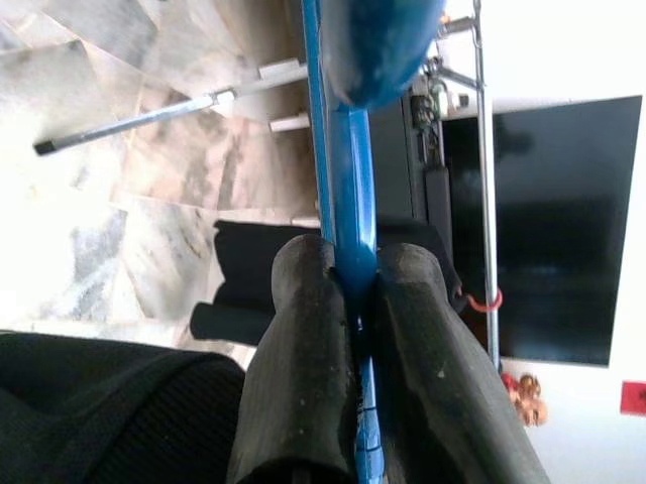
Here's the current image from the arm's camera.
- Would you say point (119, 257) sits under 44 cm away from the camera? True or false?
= false
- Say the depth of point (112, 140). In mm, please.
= 953
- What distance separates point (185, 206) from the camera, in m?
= 1.185
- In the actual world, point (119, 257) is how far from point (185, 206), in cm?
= 26.0
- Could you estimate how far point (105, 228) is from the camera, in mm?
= 948
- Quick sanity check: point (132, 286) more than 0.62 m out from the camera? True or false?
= true
